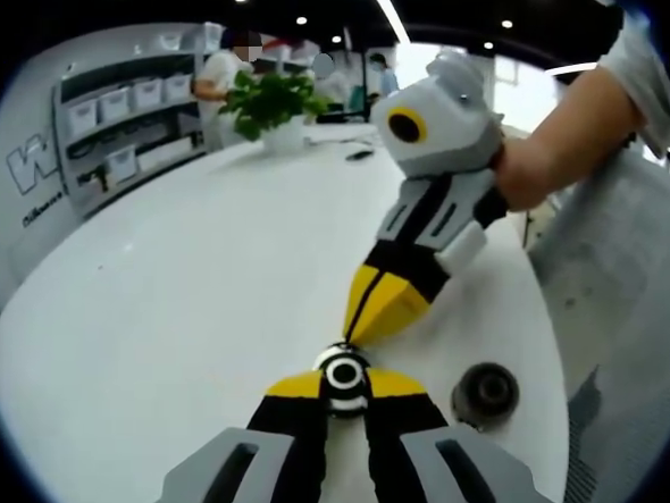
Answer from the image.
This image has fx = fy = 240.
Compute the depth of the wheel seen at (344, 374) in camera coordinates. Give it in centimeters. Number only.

11.9

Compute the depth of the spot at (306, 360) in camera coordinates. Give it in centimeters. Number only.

14.8

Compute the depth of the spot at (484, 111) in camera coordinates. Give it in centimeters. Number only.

11.0

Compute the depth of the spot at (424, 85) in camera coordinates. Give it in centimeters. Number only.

11.0

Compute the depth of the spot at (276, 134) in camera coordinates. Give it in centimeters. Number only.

69.1

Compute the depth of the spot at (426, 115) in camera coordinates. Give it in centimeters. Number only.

11.9

